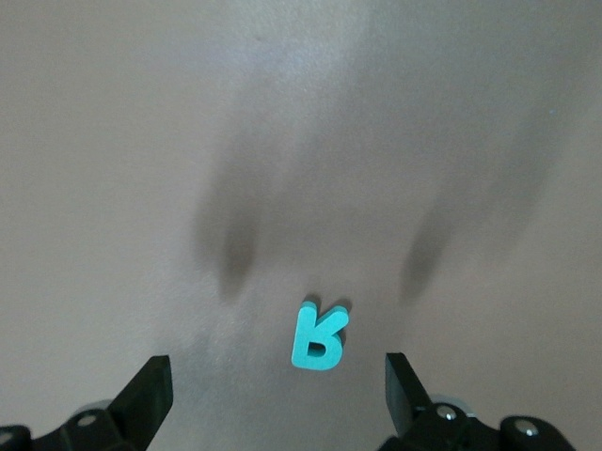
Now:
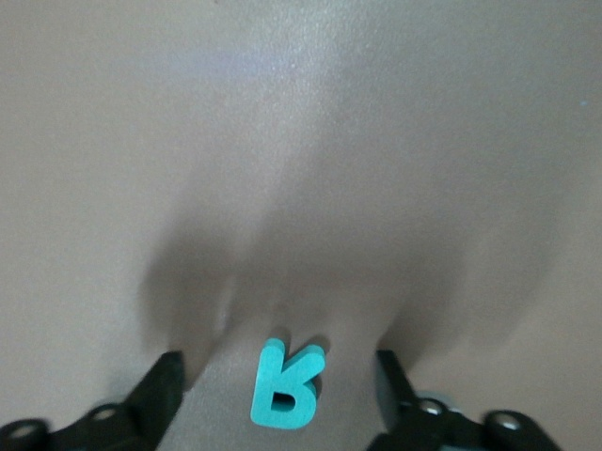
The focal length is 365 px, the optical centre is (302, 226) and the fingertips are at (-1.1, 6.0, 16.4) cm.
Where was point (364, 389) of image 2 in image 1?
[379, 339]
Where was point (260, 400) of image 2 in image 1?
[298, 348]
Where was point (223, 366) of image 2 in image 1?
[268, 323]
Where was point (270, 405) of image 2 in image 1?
[306, 352]
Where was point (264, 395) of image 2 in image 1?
[302, 344]
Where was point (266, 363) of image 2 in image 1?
[303, 320]
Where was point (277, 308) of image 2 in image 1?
[309, 278]
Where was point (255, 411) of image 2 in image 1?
[295, 356]
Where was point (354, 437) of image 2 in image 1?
[371, 379]
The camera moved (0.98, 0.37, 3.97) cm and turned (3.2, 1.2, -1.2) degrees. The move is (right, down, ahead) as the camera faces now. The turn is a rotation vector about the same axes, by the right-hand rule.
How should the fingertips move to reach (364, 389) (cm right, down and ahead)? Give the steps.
Same point in image 1: (379, 339)
Lens distortion: small
Corrected for the turn = (379, 339) rotated by (-3.2, -1.2, 1.2) degrees = (370, 363)
Disparity in y = 363 − 389 = -26 px
Pixels from centre = 363 − 226 = 137 px
Depth = (focal length × move down − pixels from centre × move ahead) ÷ disparity = (365 × 0.37 − 137 × 3.97) ÷ (-26) = (135.05 − 543.89) ÷ (-26) = -408.84 ÷ (-26) = 15.7 cm
Right of the camera = (x − centre x) × depth ÷ focal length = (364 − 302) × 15.7 ÷ 365 = 2.7 cm
Down from the camera = (y − centre y) × depth ÷ focal length = (389 − 226) × 15.7 ÷ 365 = 7.0 cm
From the fingertips = (right, down, depth) − fingertips = (2.7, 7.0, 15.7) − (-1.1, 6.0, 16.4) = (3.8, 1.0, -0.7) cm
Would the fingertips close on that exact spot? maybe
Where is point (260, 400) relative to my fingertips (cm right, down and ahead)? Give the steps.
Same point in image 1: (298, 348)
Lens distortion: small
Corrected for the turn = (298, 348) rotated by (-3.2, -1.2, 1.2) degrees = (287, 371)
Disparity in y = 371 − 400 = -29 px
Pixels from centre = 371 − 226 = 145 px
Depth = (focal length × move down − pixels from centre × move ahead) ÷ disparity = (365 × 0.37 − 145 × 3.97) ÷ (-29) = (135.05 − 575.65) ÷ (-29) = -440.6 ÷ (-29) = 15.2 cm
Right of the camera = (x − centre x) × depth ÷ focal length = (260 − 302) × 15.2 ÷ 365 = -1.7 cm
Down from the camera = (y − centre y) × depth ÷ focal length = (400 − 226) × 15.2 ÷ 365 = 7.2 cm
From the fingertips = (right, down, depth) − fingertips = (-1.7, 7.2, 15.2) − (-1.1, 6.0, 16.4) = (-0.6, 1.2, -1.2) cm
Would the fingertips close on that exact spot? maybe
